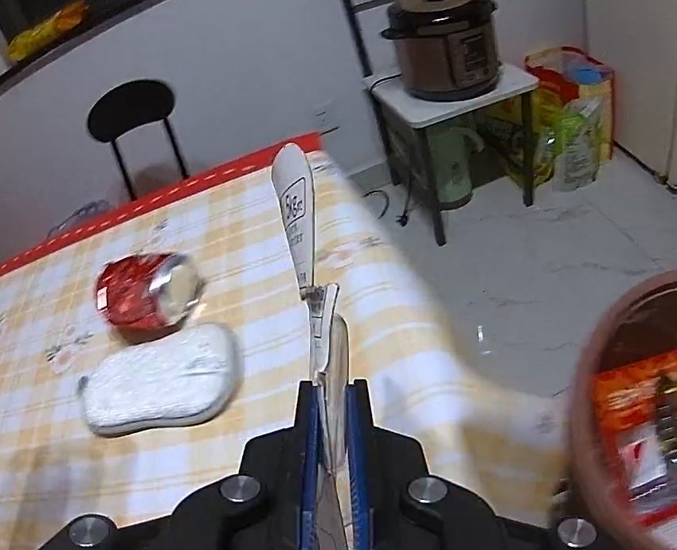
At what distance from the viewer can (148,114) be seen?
104.2cm

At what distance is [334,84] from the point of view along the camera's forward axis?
4.721ft

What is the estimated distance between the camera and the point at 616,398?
13.89 inches

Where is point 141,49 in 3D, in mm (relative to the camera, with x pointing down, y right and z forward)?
(-629, -547, 1190)

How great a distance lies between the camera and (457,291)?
1.32 metres

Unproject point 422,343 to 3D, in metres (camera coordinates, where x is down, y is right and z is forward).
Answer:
(0.044, 0.054, 0.314)

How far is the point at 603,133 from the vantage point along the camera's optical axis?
4.597 ft

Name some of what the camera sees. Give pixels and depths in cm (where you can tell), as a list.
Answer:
- rice cooker (439, 41): 104.2 cm
- white printed card package (299, 224)
- black chair (135, 121): 105.2 cm
- crushed red can (144, 292): 44.2 cm

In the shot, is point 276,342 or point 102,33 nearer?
point 276,342

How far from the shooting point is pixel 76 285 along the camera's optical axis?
0.55 metres

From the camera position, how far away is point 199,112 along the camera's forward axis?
1.37m

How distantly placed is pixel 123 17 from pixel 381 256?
1170mm

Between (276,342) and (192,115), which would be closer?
(276,342)

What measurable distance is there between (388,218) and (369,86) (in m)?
0.43

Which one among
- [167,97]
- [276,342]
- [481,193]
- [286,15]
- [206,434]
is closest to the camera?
[206,434]

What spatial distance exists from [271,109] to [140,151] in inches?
16.54

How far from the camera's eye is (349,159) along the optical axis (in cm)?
163.1

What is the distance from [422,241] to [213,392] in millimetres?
1196
